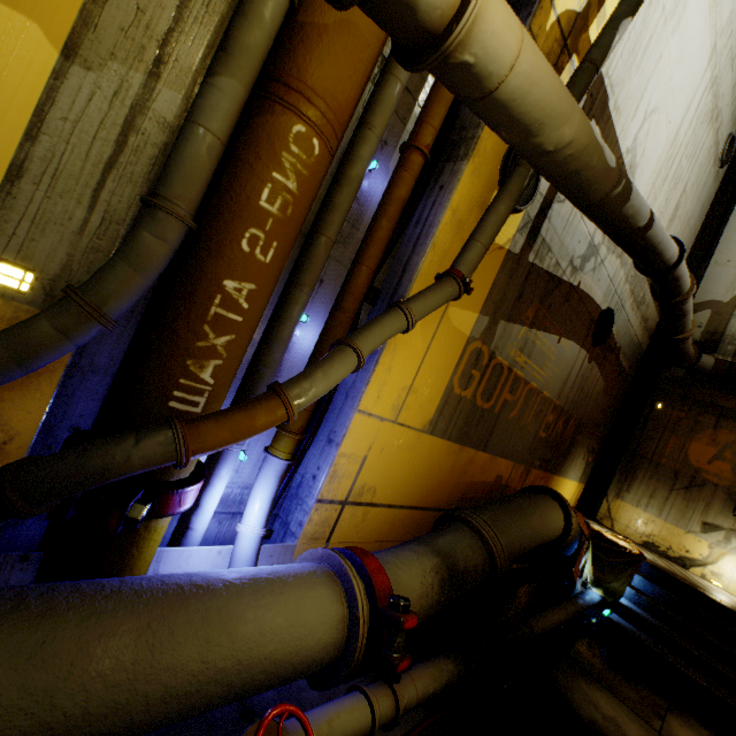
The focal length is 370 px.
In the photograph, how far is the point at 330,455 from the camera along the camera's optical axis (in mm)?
3957

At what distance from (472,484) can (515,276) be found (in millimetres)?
3351

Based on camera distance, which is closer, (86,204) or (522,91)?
(86,204)

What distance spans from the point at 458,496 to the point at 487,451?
0.87 meters

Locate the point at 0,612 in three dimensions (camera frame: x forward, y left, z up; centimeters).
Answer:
(161, 161, -107)

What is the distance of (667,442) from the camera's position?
9.59 meters

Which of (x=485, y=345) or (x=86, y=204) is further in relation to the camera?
(x=485, y=345)

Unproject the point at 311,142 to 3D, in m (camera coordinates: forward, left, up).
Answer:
(2.56, 0.40, 1.57)

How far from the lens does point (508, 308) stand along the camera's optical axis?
17.3ft

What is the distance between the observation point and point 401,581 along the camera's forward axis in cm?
335

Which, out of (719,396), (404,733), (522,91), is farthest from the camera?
(719,396)

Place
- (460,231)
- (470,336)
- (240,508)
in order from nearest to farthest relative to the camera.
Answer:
1. (240,508)
2. (460,231)
3. (470,336)

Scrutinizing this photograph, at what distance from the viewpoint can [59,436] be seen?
2.72 metres

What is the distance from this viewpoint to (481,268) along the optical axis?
4602mm

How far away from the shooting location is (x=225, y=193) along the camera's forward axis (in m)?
2.43

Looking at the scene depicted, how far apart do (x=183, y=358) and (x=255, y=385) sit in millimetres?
790

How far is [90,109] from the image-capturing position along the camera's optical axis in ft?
6.62

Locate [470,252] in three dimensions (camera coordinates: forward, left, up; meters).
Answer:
(3.82, -1.07, 1.20)

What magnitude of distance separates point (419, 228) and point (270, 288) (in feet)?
6.90

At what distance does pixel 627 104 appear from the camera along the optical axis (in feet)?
18.9

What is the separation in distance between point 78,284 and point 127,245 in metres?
0.40

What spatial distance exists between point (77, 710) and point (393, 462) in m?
3.39

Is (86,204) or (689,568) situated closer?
(86,204)
